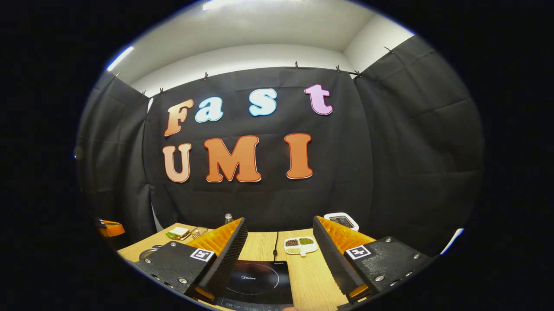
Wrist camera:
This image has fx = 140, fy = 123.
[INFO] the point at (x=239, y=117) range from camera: 86.0 centimetres.
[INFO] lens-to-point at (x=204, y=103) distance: 85.5 centimetres.
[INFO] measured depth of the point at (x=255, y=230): 83.0 centimetres.
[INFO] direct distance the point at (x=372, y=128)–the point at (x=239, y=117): 96.7 centimetres.
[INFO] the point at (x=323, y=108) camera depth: 87.2 centimetres.
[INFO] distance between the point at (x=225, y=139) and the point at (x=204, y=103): 39.7 centimetres.
